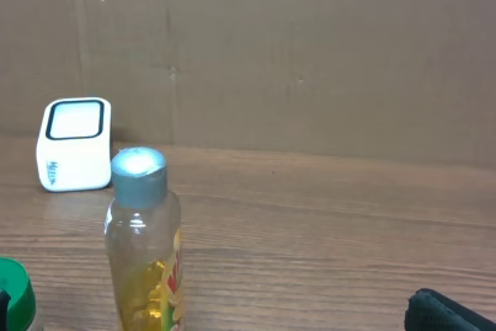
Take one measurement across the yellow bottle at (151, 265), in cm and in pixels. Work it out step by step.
Physical size ~ 4.1 cm
Opposite edges: (111, 268), (180, 264)
Size in pixels = sqrt((180 - 111)**2 + (268 - 264)**2) = 69 px
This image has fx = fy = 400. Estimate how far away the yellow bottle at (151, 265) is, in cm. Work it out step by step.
Depth = focal length * physical size / size in pixels = 400 * 4.1 / 69 = 23.8 cm
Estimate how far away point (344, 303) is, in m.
0.343
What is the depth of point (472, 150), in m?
0.582
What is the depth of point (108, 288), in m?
0.358
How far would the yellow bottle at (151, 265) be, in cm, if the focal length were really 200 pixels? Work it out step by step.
Depth = focal length * physical size / size in pixels = 200 * 4.1 / 69 = 11.9 cm
